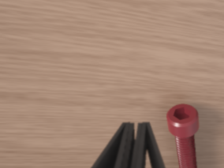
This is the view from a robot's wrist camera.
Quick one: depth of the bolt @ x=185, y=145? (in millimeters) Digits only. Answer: 214
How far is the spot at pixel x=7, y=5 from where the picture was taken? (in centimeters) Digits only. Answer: 16.1
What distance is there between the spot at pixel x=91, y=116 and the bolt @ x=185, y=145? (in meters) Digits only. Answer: 0.078
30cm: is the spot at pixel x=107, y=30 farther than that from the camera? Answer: No
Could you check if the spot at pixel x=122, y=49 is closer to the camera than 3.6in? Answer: No
